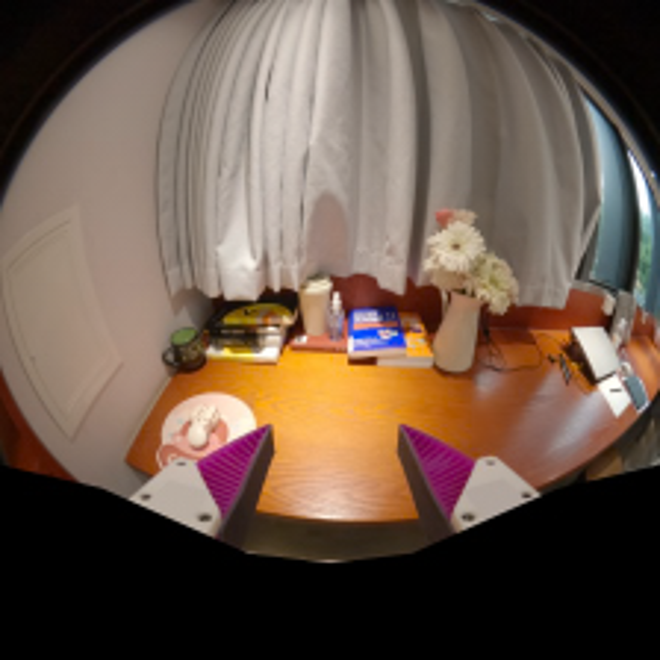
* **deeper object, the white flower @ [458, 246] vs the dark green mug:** The dark green mug.
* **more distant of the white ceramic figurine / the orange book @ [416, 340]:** The orange book.
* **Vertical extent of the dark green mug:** 0.10 m.
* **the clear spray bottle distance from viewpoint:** 0.67 m.
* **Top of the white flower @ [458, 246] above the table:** 0.36 m.
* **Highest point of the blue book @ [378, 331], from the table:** 0.06 m.
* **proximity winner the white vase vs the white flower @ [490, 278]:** The white flower.
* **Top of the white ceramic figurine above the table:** 0.04 m.
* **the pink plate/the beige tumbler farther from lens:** The beige tumbler.
